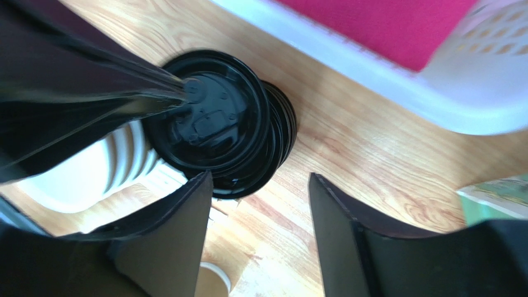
| range to the top lid at <214, 117> from gripper tips | 7.1 cm. |
